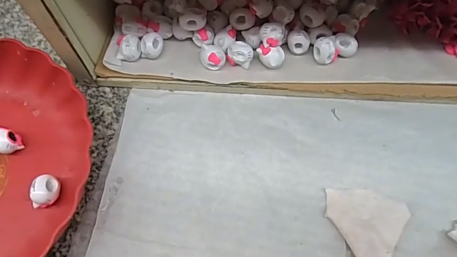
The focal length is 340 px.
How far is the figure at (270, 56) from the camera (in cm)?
32.9
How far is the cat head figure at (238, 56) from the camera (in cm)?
32.9
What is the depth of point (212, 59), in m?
0.320
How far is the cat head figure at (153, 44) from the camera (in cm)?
33.4
